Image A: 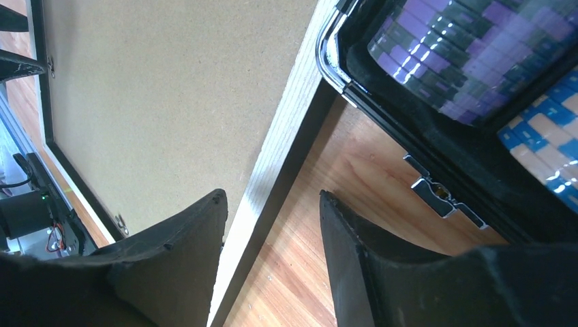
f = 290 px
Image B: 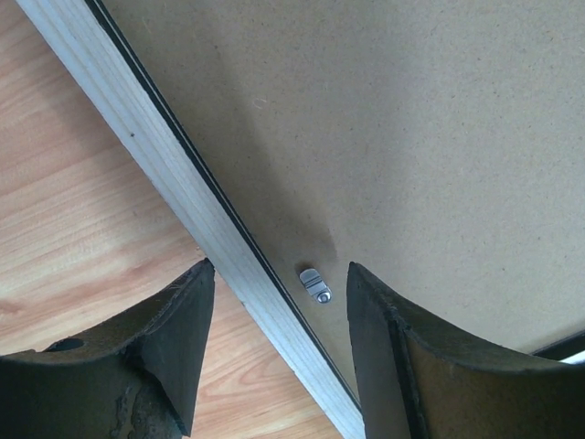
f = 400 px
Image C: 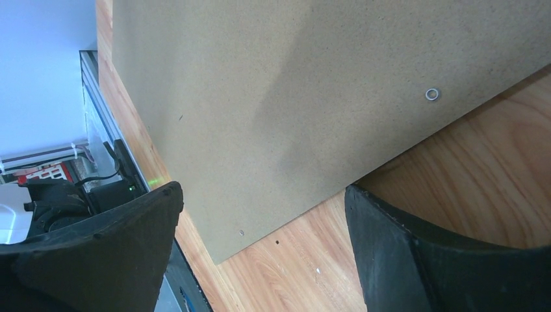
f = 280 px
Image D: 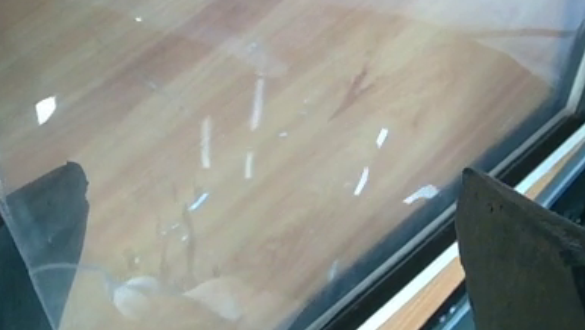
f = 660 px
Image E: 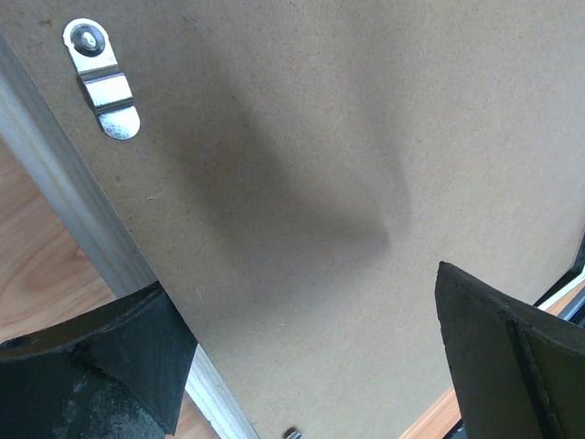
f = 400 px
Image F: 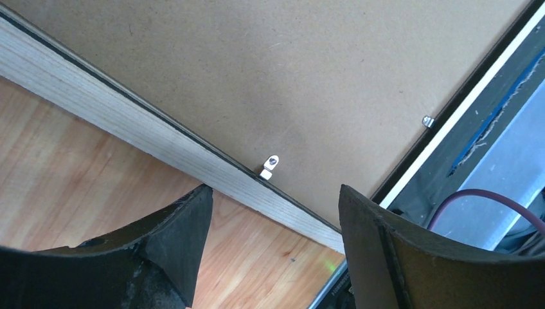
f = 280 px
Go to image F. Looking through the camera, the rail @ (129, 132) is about 12.3 centimeters away.
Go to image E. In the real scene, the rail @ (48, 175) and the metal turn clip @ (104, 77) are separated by 2.7 centimeters, point to point.
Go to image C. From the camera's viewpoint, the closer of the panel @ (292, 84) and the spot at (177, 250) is the panel @ (292, 84).
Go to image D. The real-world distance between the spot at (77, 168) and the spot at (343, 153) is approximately 11.6 centimeters.
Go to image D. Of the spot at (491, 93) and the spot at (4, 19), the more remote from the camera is the spot at (491, 93).
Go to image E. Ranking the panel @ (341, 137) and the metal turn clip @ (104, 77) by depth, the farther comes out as the panel.
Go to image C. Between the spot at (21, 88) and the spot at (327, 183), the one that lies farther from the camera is the spot at (21, 88).
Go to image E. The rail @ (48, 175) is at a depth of 9.6 centimeters.
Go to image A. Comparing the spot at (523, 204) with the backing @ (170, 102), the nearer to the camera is the spot at (523, 204).
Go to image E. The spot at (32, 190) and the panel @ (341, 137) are 11.2 centimeters apart.
